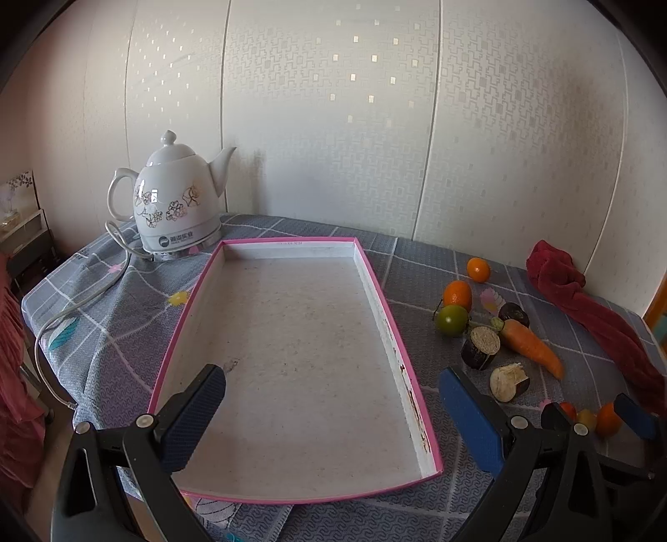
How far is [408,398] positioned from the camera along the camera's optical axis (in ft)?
0.565

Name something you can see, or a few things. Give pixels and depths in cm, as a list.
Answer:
- pink-rimmed tray [377,288]: 26.2 cm

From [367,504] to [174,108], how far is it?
28.44 inches

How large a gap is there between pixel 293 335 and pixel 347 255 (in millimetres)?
158

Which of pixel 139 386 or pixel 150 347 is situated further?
pixel 150 347

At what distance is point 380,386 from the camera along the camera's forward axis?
197mm

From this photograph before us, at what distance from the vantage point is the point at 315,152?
1.297 ft

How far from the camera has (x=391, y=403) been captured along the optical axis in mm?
184

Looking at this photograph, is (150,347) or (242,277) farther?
(242,277)

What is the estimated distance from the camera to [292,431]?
0.161m

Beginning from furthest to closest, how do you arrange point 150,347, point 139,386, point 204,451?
1. point 150,347
2. point 139,386
3. point 204,451

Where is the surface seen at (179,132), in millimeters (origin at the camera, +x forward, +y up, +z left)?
(423, 360, 346)

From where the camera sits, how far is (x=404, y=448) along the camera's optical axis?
0.501ft

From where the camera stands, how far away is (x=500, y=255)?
392 mm

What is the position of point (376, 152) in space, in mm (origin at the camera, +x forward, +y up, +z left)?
(368, 223, -73)

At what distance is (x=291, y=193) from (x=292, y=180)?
1.04 inches

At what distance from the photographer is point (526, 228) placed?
0.346 m

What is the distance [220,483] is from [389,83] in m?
0.506
